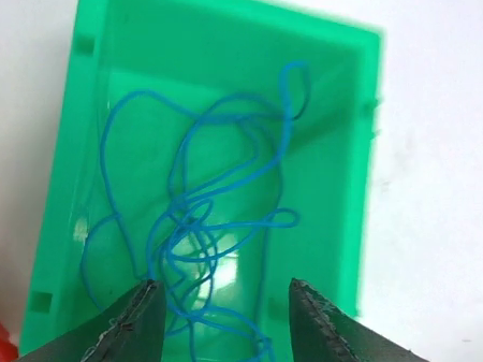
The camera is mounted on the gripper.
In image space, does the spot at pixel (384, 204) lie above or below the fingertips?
above
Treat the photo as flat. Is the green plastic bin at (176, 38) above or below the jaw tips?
above
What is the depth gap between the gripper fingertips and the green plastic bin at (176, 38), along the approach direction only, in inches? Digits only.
4.0
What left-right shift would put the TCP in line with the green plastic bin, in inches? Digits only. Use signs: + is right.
-0.8
